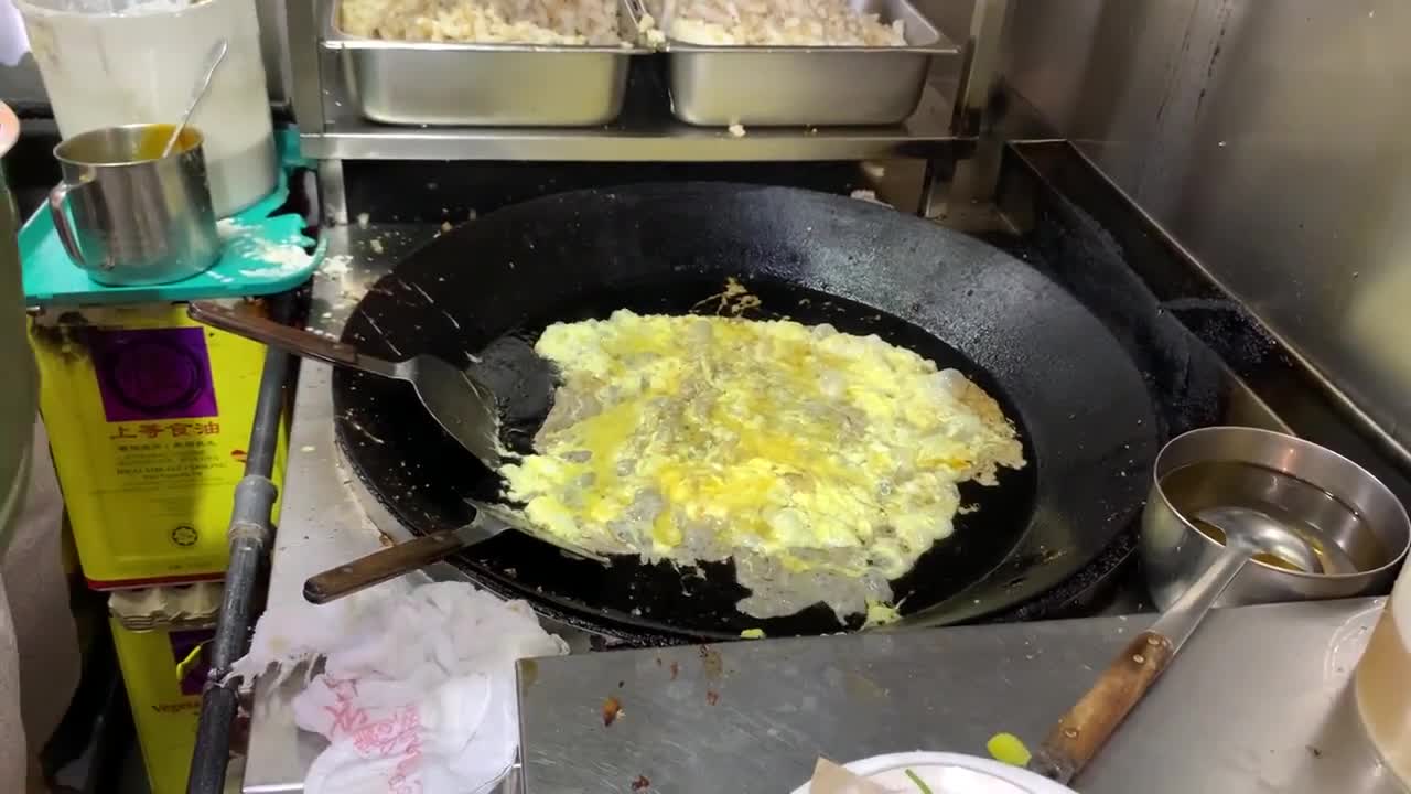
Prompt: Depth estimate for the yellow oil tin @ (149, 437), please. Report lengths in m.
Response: Close to 1.570 m.

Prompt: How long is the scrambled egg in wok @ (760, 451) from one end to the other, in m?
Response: Roughly 0.450 m at its longest.

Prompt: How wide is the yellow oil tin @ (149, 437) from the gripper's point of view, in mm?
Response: Somewhere near 251 mm.

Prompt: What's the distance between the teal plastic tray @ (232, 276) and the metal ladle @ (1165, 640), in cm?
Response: Approximately 95.3 cm.

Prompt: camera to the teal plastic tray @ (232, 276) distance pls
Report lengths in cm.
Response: Close to 145.7 cm.

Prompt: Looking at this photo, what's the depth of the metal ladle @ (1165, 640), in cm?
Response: Maybe 97.9 cm.

